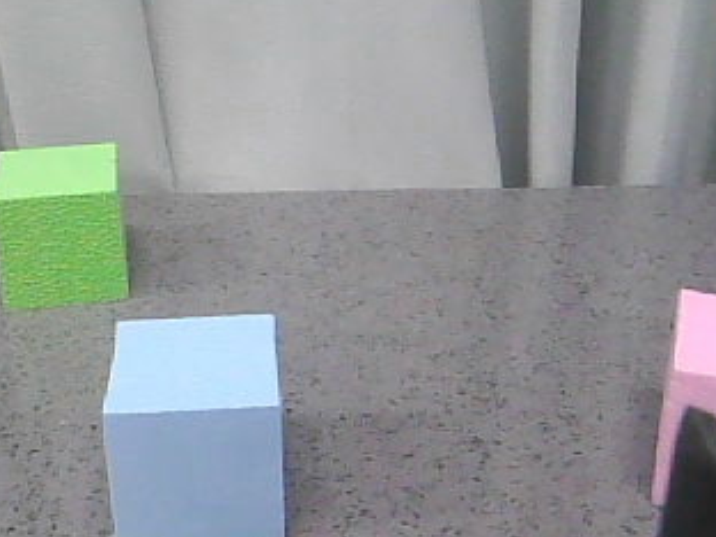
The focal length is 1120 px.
1. Which has the lower depth value, the spot at (352, 187) or the spot at (687, 460)?
The spot at (687, 460) is in front.
2. what depth is the spot at (441, 97) at
The depth is 65.0 cm.
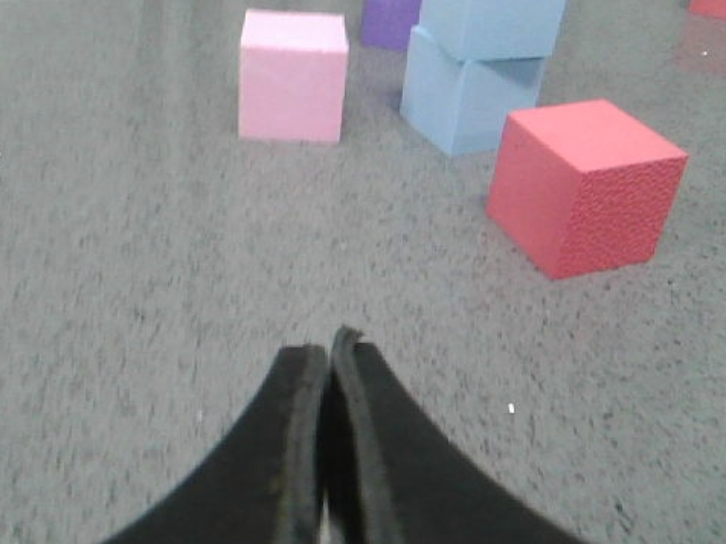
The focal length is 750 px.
3. Which has the lower depth value, the spot at (548, 444) or the spot at (523, 308)?
The spot at (548, 444) is in front.
4. what depth is the spot at (653, 105) at
The depth is 54.1 cm.
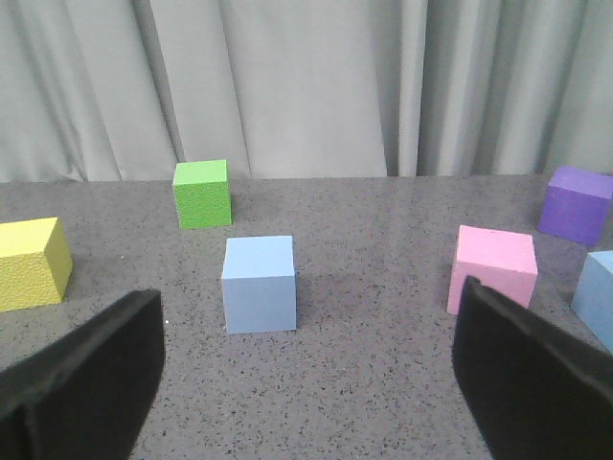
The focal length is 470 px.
5. what depth is the spot at (283, 99) at
The depth is 63.1 cm.
